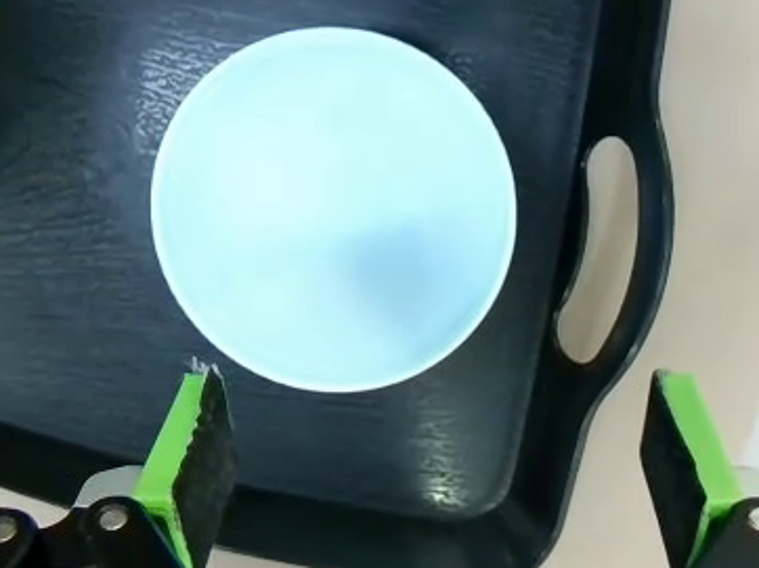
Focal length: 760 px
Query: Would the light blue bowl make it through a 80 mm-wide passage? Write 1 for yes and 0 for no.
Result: 0
